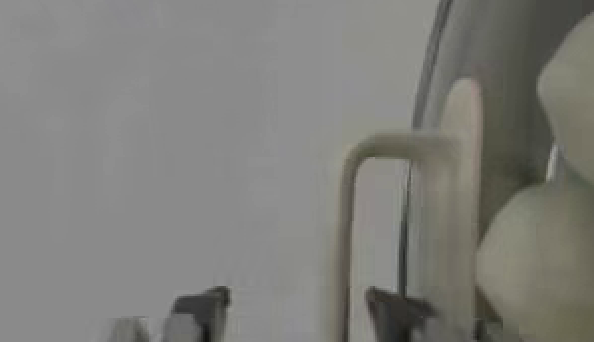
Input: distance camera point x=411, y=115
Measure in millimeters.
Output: Roughly 567 millimeters
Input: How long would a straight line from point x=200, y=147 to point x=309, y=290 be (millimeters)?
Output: Roughly 151 millimeters
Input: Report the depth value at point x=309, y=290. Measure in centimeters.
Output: Roughly 56.5 centimeters
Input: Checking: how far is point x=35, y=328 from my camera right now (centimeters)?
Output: Roughly 54.8 centimeters
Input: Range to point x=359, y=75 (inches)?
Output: Roughly 22.3 inches
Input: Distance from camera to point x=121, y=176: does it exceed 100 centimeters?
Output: No
